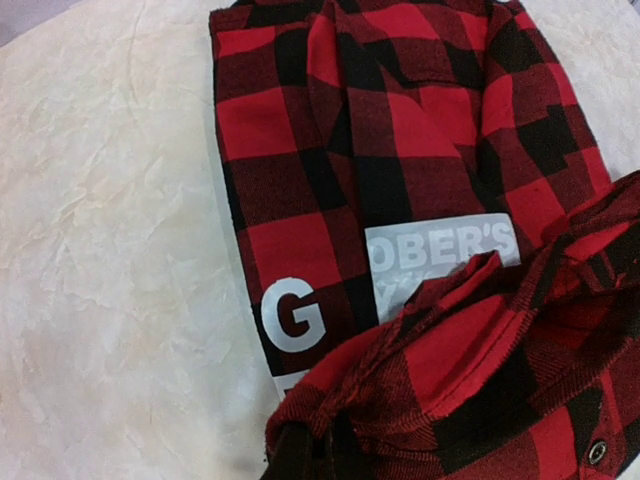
What's the distance to the point at (x=188, y=318) from the camera position? Approx. 16.6 centimetres.
Need the farther of the point at (x=476, y=297) and the point at (x=107, y=223) from the camera. The point at (x=107, y=223).
Compare the depth of the point at (x=430, y=273) and the point at (x=540, y=159); which is closer to the camera? The point at (x=430, y=273).
i need the depth for the point at (x=79, y=458) Approx. 14.2 centimetres.
What's the z-distance of the point at (x=240, y=294) from the camera? Approx. 17.1 centimetres.
